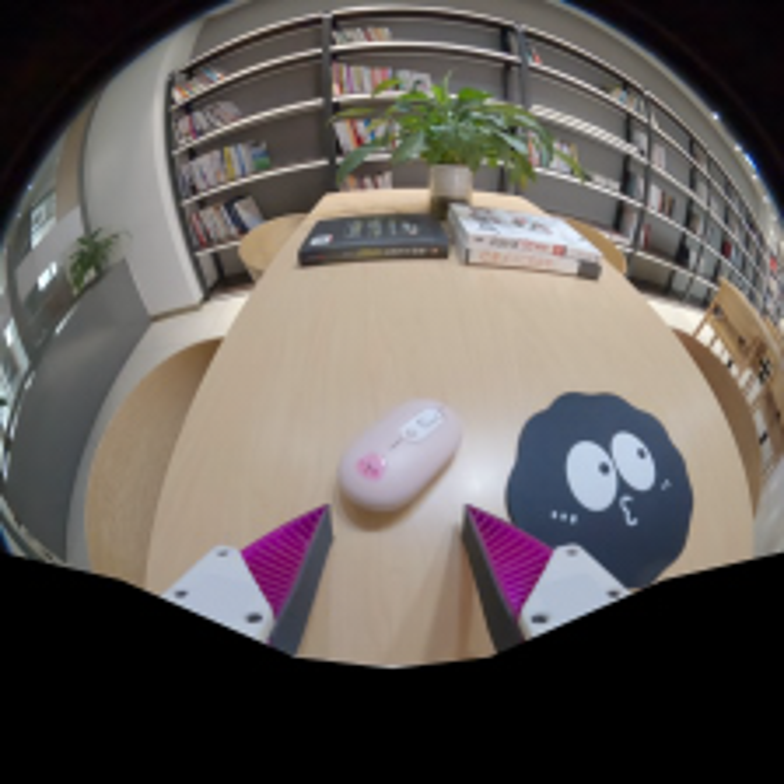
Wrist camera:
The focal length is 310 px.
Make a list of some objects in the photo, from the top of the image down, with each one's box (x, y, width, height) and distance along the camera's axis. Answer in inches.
white book: [336, 122, 21, 32], 53.0 in
white book: [234, 196, 28, 35], 64.0 in
white book: [448, 203, 154, 59], 17.2 in
black book: [298, 214, 150, 52], 18.4 in
wooden chair: [238, 214, 70, 66], 28.9 in
wooden chair: [564, 217, 62, 59], 28.4 in
white book: [455, 242, 147, 38], 17.3 in
black mouse pad: [508, 392, 185, 196], 8.2 in
pink computer mouse: [340, 399, 122, 112], 7.5 in

